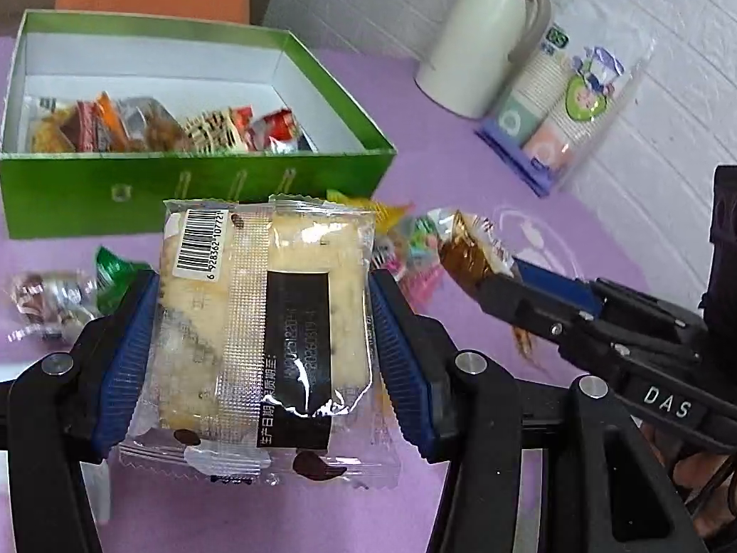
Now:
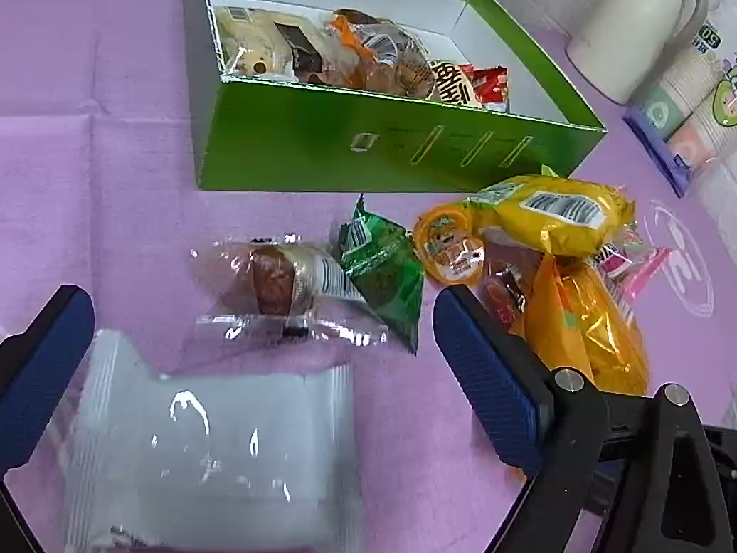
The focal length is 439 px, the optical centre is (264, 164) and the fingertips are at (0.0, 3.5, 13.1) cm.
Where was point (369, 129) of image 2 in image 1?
[123, 182]
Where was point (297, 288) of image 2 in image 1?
[48, 302]
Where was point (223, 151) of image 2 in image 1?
[17, 211]
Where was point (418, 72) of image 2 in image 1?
[170, 132]
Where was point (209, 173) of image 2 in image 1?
[12, 226]
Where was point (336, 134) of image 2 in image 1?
[98, 189]
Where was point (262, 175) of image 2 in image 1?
[52, 225]
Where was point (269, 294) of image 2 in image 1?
[27, 310]
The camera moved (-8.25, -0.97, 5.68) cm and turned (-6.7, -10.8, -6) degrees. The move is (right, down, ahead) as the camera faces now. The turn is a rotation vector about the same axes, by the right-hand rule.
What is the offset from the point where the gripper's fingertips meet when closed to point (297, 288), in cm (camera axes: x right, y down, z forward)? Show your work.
Same point in image 1: (48, 302)
Lens distortion: too large to triangulate
Estimated depth ~ 14.8 cm
Right of the camera = (x - centre x) * depth / focal length = (297 - 264) * 14.8 / 439 = 1.1 cm
Down from the camera = (y - centre y) * depth / focal length = (288 - 164) * 14.8 / 439 = 4.2 cm
Offset = (right, down, depth) - fingertips = (1.1, 4.2, 14.8) - (0.0, 3.5, 13.1) = (1.1, 0.7, 1.7) cm
Is that point where the fingertips would close? maybe
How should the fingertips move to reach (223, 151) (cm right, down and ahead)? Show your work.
Same point in image 1: (17, 211)
Lens distortion: too large to triangulate
Estimated depth ~ 19.4 cm
Right of the camera = (x - centre x) * depth / focal length = (223 - 264) * 19.4 / 439 = -1.8 cm
Down from the camera = (y - centre y) * depth / focal length = (151 - 164) * 19.4 / 439 = -0.6 cm
Offset = (right, down, depth) - fingertips = (-1.8, -0.6, 19.4) - (0.0, 3.5, 13.1) = (-1.8, -4.1, 6.3) cm
Is that point where the fingertips would close? no
